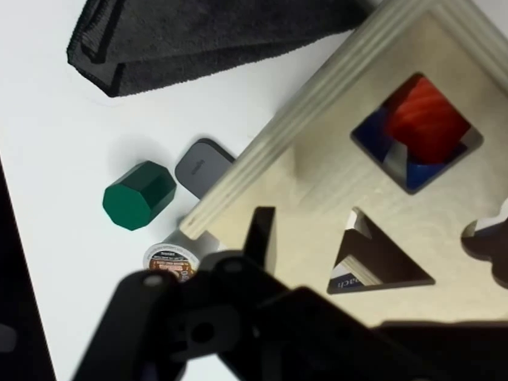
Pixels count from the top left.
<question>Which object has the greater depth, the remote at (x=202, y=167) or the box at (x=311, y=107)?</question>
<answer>remote</answer>
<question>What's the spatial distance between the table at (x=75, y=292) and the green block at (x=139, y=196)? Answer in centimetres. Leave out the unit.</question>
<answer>19.8</answer>
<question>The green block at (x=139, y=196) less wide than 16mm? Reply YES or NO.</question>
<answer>NO</answer>
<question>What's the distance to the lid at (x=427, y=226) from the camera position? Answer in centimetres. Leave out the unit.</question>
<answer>17.7</answer>
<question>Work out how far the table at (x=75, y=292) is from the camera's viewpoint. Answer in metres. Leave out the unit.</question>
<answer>0.445</answer>
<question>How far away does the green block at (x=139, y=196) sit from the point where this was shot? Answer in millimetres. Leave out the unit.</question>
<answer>319</answer>
